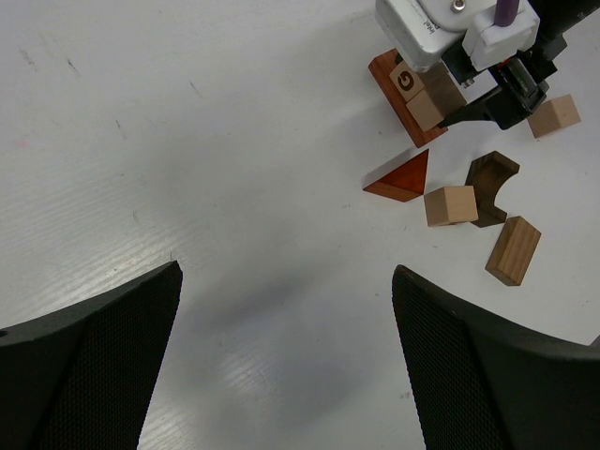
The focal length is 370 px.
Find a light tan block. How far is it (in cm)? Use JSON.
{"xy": [451, 205], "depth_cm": 30.1}
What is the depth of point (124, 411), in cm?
10.4
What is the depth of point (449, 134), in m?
0.348
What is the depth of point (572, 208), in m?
0.377
